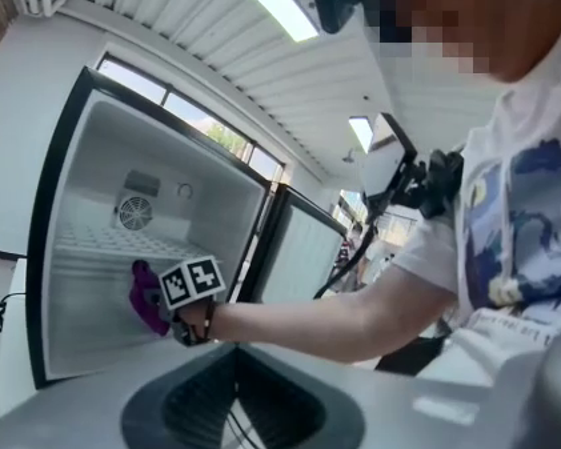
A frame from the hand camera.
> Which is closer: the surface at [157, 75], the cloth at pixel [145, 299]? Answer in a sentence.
Measured from the camera, the closer of the surface at [157, 75] and the cloth at pixel [145, 299] is the cloth at pixel [145, 299].
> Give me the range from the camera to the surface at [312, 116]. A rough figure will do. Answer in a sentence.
From the lens, the surface at [312, 116] is about 271 centimetres away.
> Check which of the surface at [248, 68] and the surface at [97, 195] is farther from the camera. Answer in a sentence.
Given the surface at [248, 68] and the surface at [97, 195], the farther one from the lens is the surface at [248, 68].
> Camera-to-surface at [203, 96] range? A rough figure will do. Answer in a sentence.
Seen from the camera, the surface at [203, 96] lies at a depth of 229 centimetres.
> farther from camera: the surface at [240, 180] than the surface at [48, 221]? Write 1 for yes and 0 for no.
1
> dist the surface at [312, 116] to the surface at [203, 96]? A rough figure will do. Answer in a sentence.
The vector from the surface at [312, 116] to the surface at [203, 96] has a length of 147 centimetres.
